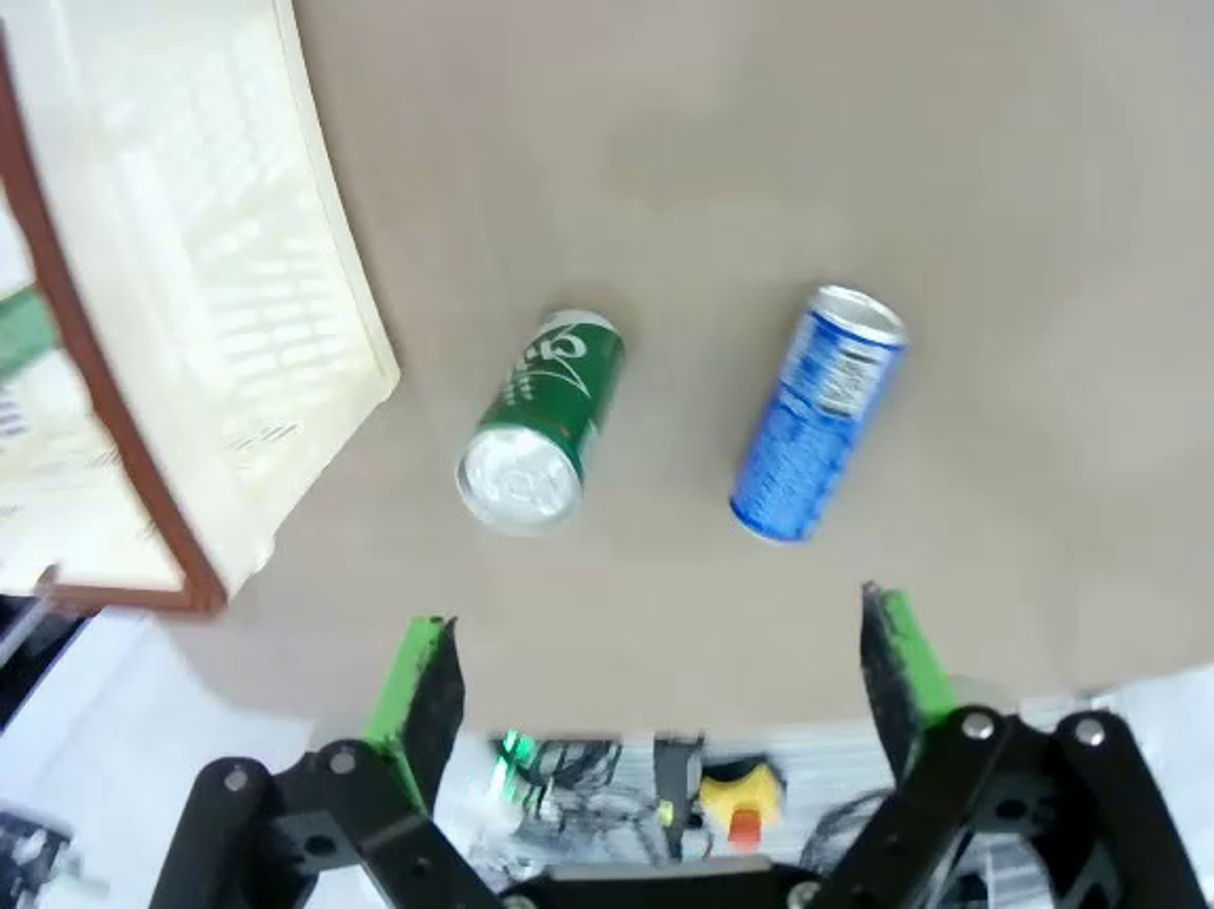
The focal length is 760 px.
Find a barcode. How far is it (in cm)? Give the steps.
Pixel: (853, 375)
Edge pixels: (838, 414), (860, 354)
Size in pixels = √((860 - 838)² + (414 - 354)²) = 64 px
True size ≈ 3.1 cm
Depth = focal length · true size / size in pixels = 760 · 3.1 / 64 = 36.8 cm
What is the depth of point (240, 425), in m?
0.290
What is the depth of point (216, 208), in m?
0.280
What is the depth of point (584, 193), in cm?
36.9
